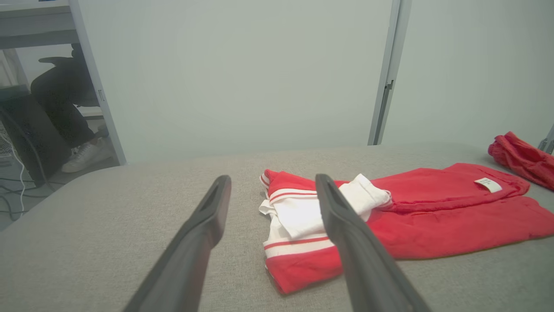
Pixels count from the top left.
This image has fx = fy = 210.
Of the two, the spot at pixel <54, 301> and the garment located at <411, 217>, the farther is the garment located at <411, 217>.
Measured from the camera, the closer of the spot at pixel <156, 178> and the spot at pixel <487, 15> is the spot at pixel <156, 178>.
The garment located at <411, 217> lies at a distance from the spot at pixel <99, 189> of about 0.510 metres.
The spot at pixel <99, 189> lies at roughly 0.378 metres from the camera.
